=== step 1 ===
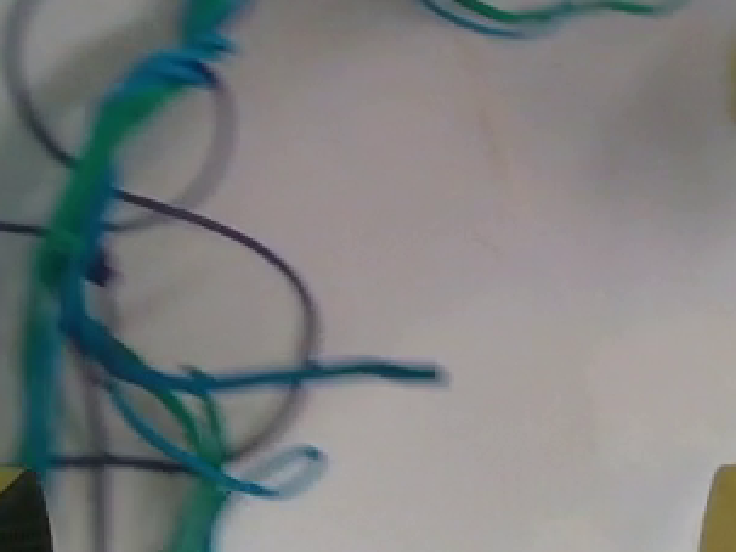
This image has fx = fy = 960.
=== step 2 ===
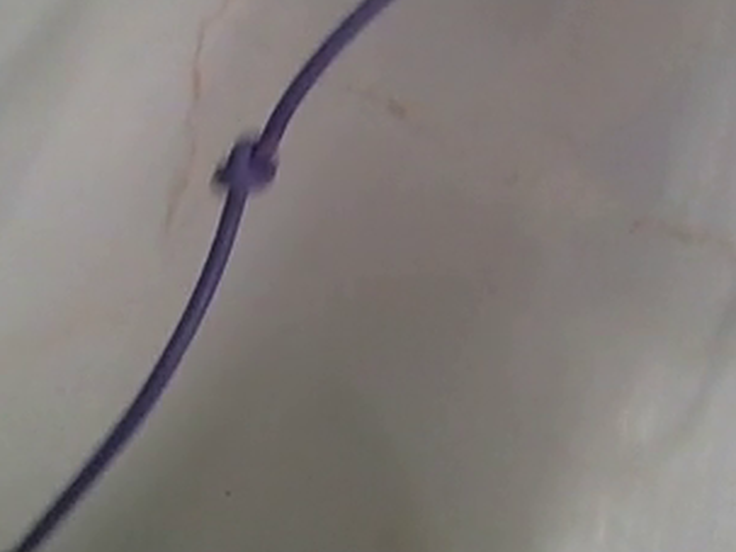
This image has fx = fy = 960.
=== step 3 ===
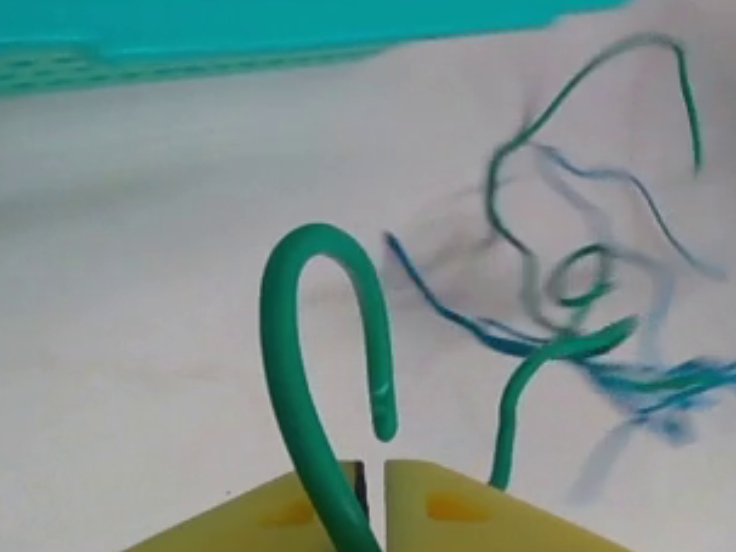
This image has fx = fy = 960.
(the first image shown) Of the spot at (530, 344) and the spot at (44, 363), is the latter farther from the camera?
Nope.
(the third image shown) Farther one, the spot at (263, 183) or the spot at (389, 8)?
The spot at (263, 183) is the more distant one.
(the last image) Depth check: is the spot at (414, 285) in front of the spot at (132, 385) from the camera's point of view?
Nope.
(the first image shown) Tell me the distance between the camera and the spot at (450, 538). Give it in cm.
About 20.9 cm.
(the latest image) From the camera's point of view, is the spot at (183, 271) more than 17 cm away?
Yep.
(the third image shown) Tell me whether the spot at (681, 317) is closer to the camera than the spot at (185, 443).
Nope.
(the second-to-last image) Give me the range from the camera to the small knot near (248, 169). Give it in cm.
It's roughly 14.9 cm from the lens.
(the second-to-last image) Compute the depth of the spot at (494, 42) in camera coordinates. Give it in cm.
17.1 cm, roughly.
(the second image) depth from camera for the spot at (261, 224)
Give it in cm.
Maybe 14.7 cm.
